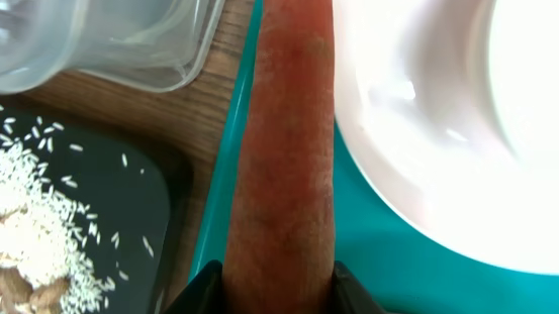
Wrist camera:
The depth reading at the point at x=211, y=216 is 16.3 centimeters.
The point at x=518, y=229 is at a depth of 14.6 centimeters.
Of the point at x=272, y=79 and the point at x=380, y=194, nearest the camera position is the point at x=272, y=79.
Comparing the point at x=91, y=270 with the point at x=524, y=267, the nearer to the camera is the point at x=524, y=267.
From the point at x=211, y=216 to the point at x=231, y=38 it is 8.8 centimeters.
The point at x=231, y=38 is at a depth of 16.0 centimeters.
